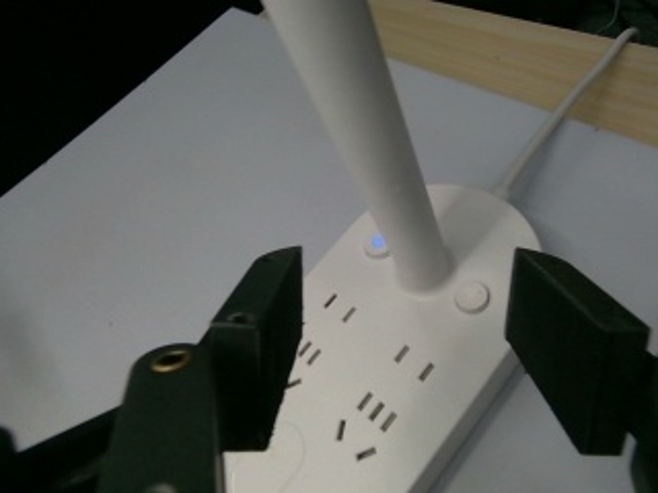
So how far away from us is the plain white button at (473, 298) in this picture, in m?
=> ~0.179 m
Where in the image do you see the post, and how far from the camera (in m)?
=> (379, 144), 0.127 m
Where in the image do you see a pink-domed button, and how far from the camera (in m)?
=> not in frame
